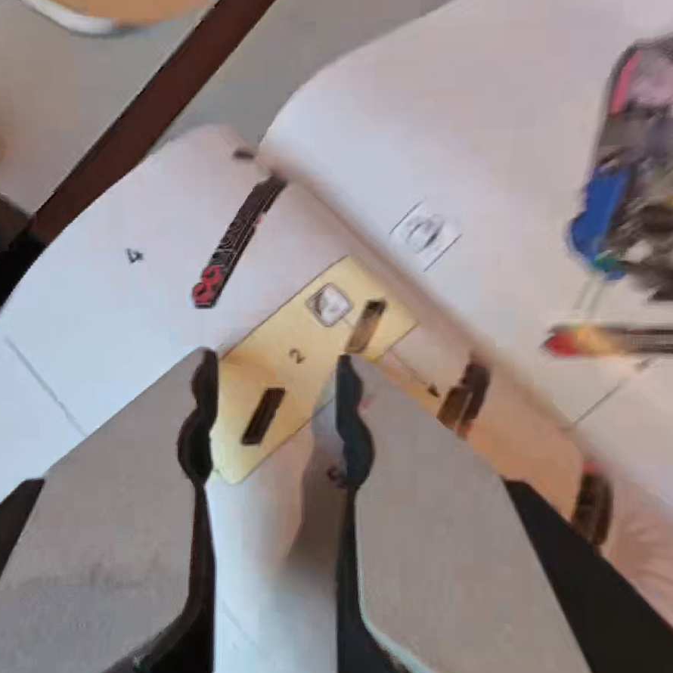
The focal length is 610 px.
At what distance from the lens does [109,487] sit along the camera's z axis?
87mm

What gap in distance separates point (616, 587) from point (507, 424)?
0.230 feet

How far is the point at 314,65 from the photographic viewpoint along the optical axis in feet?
0.819

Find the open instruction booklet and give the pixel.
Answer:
(614, 476)

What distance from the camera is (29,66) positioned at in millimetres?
252

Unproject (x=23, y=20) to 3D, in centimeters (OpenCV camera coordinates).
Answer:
(-13.2, -12.8, 26.1)

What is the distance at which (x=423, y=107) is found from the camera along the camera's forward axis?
207 mm

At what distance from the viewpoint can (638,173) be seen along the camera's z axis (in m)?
0.208

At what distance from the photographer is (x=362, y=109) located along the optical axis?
0.204 m

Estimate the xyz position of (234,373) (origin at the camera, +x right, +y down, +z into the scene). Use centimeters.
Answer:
(-2.6, 1.1, 15.0)

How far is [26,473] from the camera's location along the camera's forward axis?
170 mm

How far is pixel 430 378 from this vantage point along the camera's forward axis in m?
0.147
